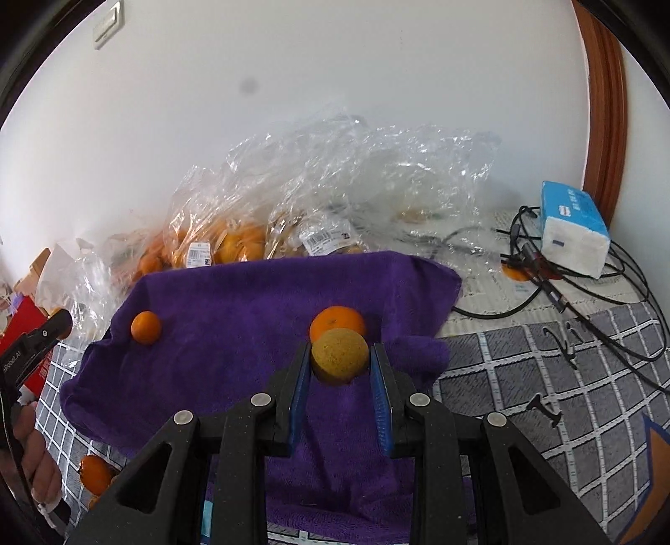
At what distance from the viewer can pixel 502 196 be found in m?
0.323

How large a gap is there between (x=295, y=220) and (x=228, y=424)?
0.809ft

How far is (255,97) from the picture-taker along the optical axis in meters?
0.268

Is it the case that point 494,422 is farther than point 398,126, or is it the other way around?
point 398,126

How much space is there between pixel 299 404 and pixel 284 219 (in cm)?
24.5

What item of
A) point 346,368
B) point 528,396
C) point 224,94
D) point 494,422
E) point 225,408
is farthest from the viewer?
point 224,94

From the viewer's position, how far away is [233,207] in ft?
1.051

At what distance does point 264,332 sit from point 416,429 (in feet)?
0.584

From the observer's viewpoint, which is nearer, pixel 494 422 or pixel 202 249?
pixel 494 422

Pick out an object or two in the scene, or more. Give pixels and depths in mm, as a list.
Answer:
- purple towel (235, 336): 223 mm
- fruit bags (235, 239): 305 mm
- yellowish-brown round fruit (339, 355): 111 mm

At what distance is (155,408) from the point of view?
169 mm

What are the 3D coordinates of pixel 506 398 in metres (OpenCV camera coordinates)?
(0.114, 0.077, 0.137)

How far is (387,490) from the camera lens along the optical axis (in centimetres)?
9.6

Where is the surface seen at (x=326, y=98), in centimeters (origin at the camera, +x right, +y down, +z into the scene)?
(-1.8, -24.1, 27.1)

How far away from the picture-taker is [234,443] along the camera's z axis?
0.058 metres

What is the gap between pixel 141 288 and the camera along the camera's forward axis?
268 millimetres

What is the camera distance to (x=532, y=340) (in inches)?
6.28

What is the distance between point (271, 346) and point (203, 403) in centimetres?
7.8
